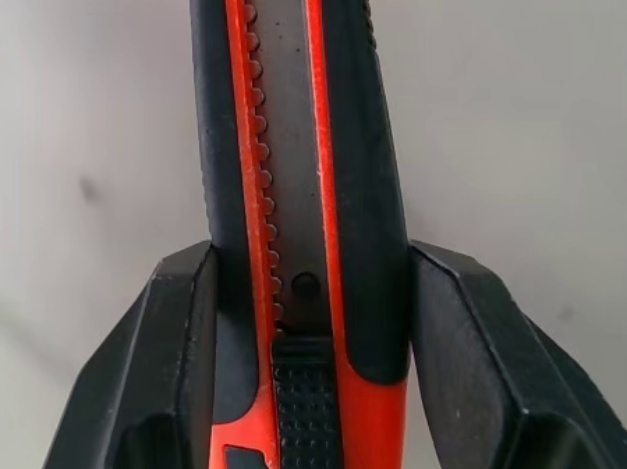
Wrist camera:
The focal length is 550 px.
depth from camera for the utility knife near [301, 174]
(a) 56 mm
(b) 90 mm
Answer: (b)
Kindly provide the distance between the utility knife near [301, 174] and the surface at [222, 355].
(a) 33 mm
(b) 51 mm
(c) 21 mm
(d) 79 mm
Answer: (a)
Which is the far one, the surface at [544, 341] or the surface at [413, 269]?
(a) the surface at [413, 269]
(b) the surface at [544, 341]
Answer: (a)
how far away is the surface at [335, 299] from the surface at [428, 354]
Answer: 16 mm
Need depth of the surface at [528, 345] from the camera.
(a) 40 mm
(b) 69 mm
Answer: (b)
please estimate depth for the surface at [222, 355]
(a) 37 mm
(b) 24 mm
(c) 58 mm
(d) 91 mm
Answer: (d)
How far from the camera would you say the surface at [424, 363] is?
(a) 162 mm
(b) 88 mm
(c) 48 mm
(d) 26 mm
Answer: (b)
